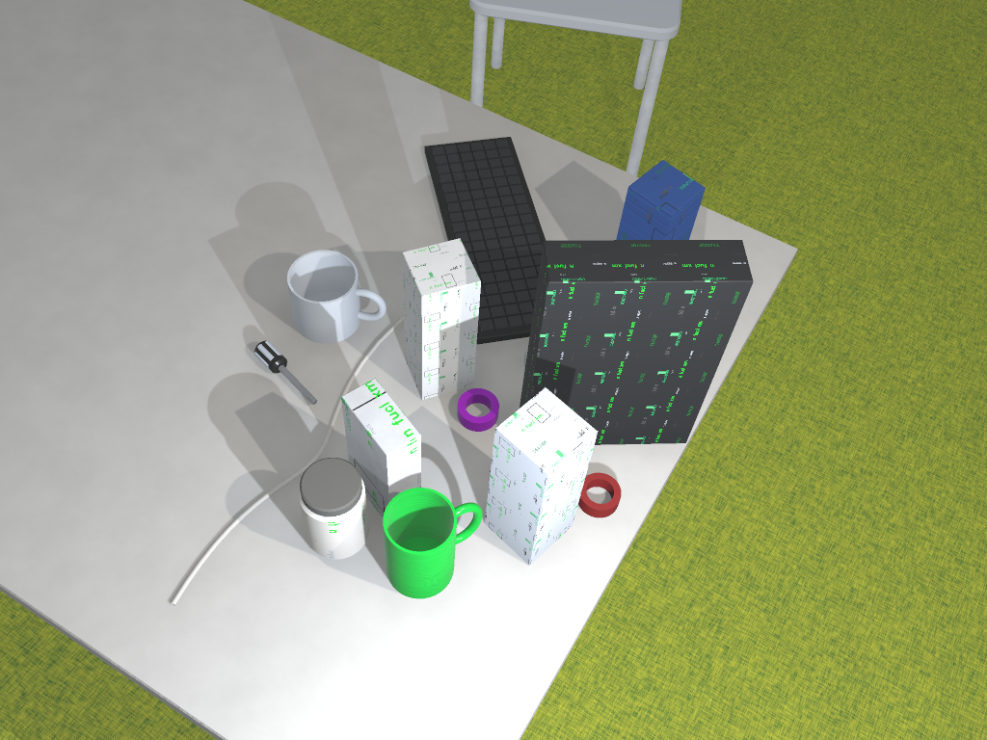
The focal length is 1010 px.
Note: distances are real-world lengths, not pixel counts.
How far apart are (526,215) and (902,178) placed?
1501mm

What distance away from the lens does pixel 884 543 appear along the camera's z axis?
75.78 inches

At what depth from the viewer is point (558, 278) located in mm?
957

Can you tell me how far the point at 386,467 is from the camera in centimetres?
101.9

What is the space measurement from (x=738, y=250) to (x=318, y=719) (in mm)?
626

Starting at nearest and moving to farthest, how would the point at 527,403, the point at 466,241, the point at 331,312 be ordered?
the point at 527,403, the point at 331,312, the point at 466,241

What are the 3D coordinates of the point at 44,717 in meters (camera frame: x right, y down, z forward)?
(-0.736, 0.570, 1.654)

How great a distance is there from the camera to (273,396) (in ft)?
4.013

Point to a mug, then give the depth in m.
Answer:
(325,285), 1.307 m

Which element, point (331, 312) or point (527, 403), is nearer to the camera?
point (527, 403)

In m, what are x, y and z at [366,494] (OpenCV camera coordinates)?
(-0.144, 0.142, 1.146)

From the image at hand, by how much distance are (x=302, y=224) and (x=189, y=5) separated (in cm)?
52.7

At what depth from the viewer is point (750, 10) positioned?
2874 millimetres

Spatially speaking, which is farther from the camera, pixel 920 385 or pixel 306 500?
pixel 920 385

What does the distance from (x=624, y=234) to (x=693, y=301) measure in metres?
0.273

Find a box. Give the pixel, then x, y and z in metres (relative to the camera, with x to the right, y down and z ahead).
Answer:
[381, 443], at (-0.112, 0.073, 1.002)

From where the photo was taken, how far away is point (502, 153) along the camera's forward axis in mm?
1464

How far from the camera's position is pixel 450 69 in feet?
8.689

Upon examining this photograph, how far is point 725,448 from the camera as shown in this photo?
2.027 m
